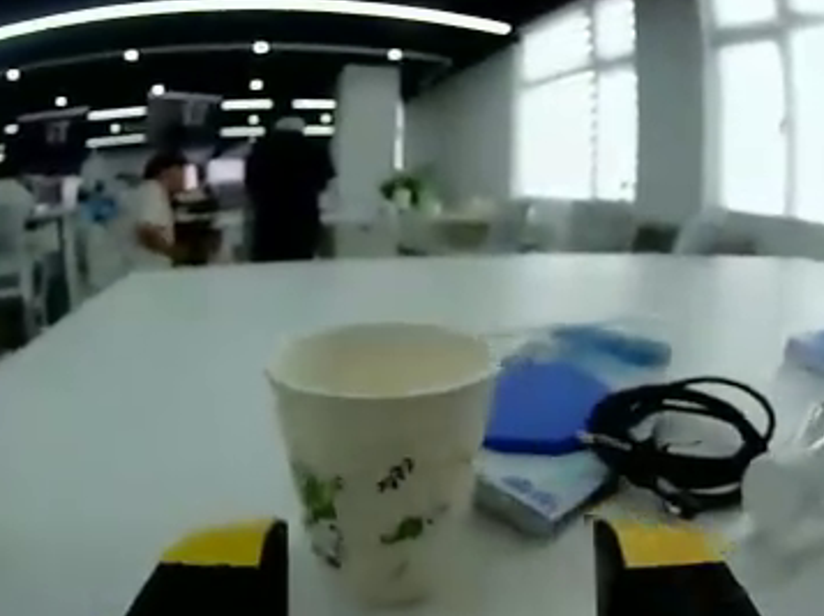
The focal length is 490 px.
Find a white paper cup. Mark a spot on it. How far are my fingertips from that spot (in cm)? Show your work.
Where the fingertips would meet: at (428, 504), depth ≈ 12.4 cm
White paper cup: at (384, 400), depth ≈ 11.5 cm
Ahead = object depth - fingertip depth = 11.5 - 12.4 = -0.9 cm
Right of the fingertips ≈ -1.0 cm
Down from the fingertips ≈ -3.0 cm
Total distance = √(ahead² + right² + down²) = √((-0.9)² + (-1.0)² + (-3.0)²) = 3.3 cm
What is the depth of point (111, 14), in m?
2.768
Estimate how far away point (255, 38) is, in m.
4.345
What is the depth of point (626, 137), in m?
3.289
